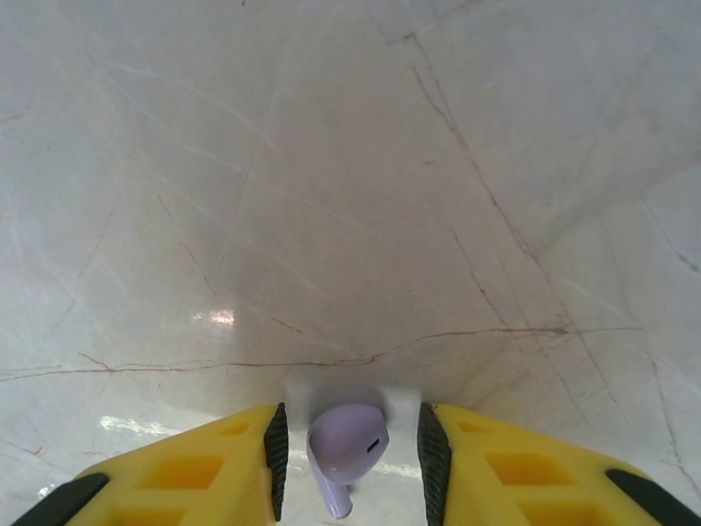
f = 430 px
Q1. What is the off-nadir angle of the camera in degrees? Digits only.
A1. 23

